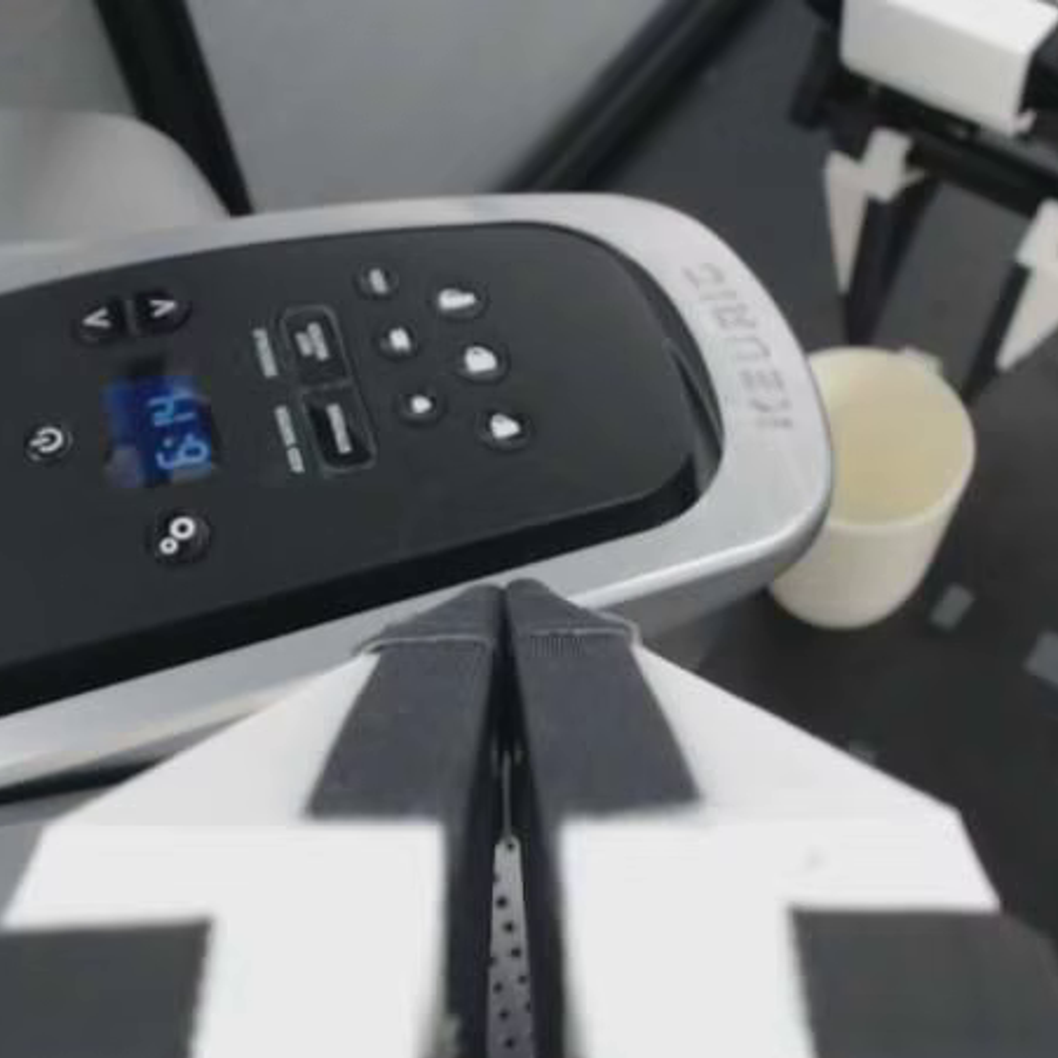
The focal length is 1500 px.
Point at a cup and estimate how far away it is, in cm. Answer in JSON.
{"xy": [899, 423], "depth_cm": 54.7}
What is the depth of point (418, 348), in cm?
27.3
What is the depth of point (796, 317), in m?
0.653
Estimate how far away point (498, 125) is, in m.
0.660
